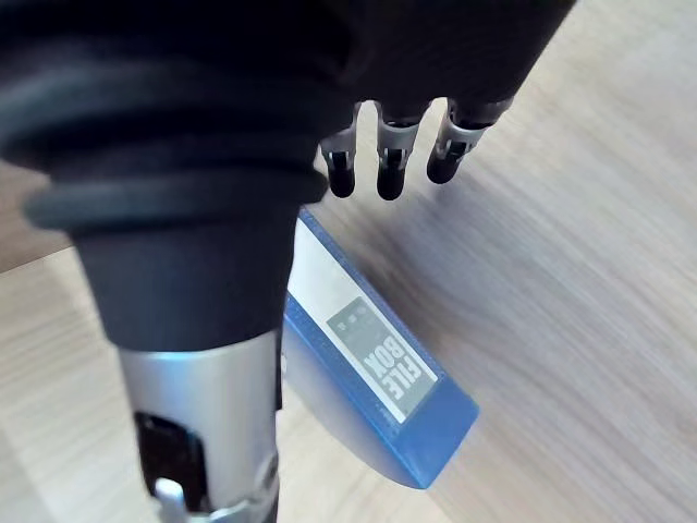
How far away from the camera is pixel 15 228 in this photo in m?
0.264

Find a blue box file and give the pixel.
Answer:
[383,368]

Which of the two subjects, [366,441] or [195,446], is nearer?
[195,446]

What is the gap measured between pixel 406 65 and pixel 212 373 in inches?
2.63

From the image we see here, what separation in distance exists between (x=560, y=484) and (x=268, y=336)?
0.237 metres

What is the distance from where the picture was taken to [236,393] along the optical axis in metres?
0.063

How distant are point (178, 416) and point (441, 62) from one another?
84 millimetres

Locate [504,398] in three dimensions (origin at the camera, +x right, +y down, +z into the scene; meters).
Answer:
(0.100, 0.075, 0.196)

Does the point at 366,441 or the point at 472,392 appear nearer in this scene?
the point at 366,441

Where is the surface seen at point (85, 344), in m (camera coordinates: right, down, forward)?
(-0.222, 0.062, 0.286)

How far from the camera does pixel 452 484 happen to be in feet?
0.965

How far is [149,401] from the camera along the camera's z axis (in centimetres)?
6.4

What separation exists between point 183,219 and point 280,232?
1.6 cm

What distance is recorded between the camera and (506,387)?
7.49 inches

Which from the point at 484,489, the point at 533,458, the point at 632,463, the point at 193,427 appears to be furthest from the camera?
the point at 484,489

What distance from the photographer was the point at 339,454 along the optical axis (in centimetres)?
30.3

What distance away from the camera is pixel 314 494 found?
0.286 meters

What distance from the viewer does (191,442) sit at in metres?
0.065
